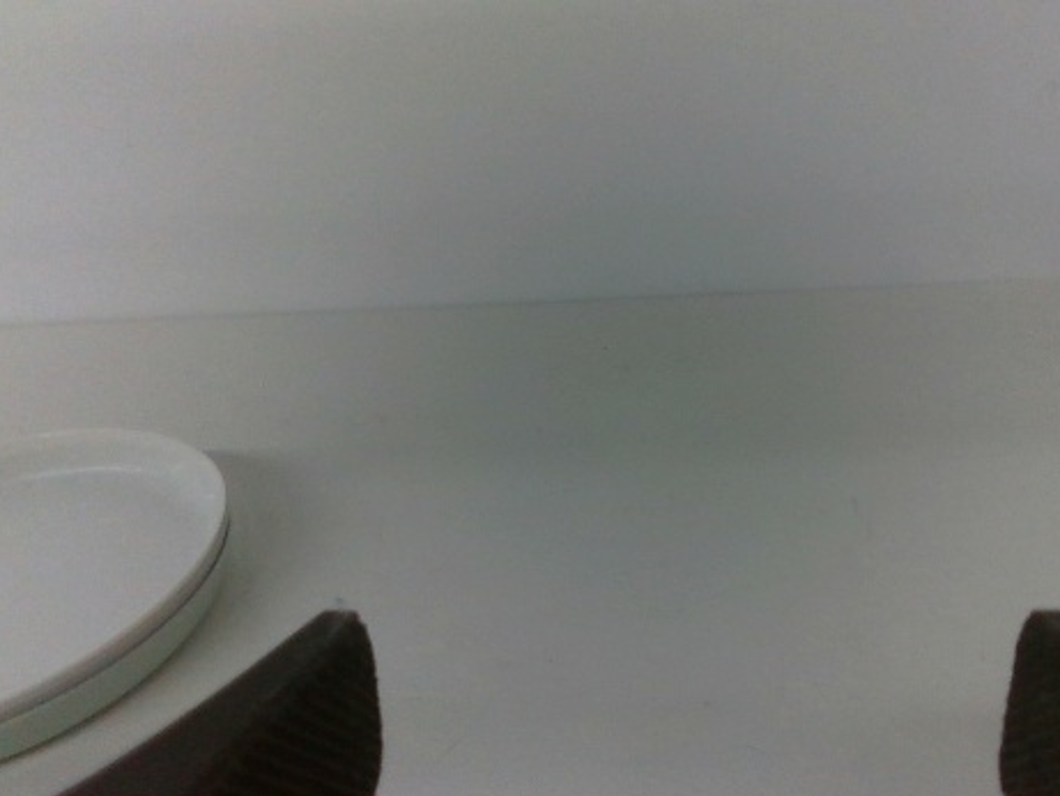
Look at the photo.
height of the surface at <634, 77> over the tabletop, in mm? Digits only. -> 132
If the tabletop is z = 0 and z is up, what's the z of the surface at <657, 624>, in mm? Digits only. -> 0
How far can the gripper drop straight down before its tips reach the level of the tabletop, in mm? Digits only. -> 177
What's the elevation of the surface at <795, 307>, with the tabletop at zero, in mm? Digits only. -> 0
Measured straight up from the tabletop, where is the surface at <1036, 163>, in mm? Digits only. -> 75
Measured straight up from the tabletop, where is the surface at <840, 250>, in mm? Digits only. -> 24
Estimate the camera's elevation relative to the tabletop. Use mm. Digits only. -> 264
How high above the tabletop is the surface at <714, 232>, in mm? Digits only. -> 37
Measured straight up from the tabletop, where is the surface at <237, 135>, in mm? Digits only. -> 106
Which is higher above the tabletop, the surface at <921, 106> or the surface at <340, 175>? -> surface at <921, 106>
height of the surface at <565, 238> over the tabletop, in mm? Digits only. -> 36
